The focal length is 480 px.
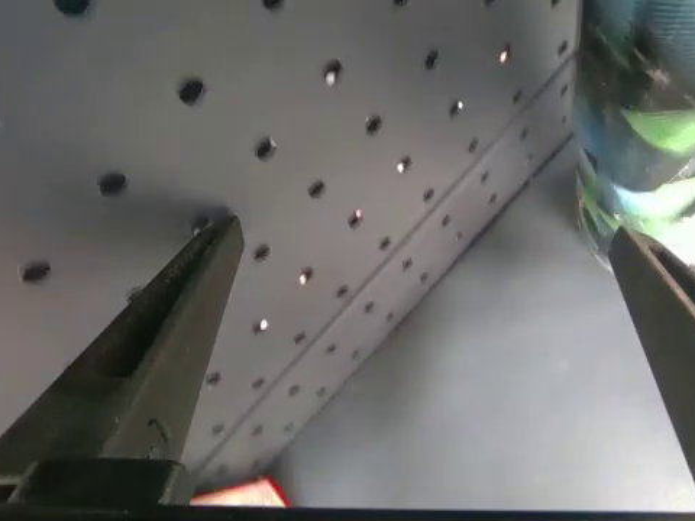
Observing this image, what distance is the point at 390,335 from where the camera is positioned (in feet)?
0.78

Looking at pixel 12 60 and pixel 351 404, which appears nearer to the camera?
pixel 12 60

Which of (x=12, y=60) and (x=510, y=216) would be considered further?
(x=510, y=216)

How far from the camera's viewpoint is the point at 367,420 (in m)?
0.23

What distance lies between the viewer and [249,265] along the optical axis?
0.14m

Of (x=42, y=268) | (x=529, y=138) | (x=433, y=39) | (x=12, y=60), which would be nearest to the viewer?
(x=12, y=60)

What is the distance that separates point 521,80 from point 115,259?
5.72 inches

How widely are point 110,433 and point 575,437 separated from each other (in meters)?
0.18

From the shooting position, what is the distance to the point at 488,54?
0.15 meters

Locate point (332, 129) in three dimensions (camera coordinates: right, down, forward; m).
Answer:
(-0.004, -0.035, 0.129)

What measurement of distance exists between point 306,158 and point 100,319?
6.6 cm

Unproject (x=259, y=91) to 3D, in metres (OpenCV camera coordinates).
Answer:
(-0.019, -0.037, 0.108)

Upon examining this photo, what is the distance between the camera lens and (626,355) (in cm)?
19.2

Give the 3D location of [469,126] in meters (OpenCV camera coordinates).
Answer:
(0.044, -0.048, 0.167)

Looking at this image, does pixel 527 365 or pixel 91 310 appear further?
pixel 527 365

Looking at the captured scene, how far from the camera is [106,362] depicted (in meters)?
0.09

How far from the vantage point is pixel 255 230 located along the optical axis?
5.34 inches

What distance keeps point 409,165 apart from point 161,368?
0.342 feet

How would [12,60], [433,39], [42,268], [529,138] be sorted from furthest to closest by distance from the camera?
[529,138]
[433,39]
[42,268]
[12,60]

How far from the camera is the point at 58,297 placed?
0.361 ft

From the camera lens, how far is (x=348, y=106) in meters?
0.13

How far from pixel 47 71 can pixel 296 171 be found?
6.1 cm

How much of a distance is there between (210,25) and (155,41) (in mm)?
11
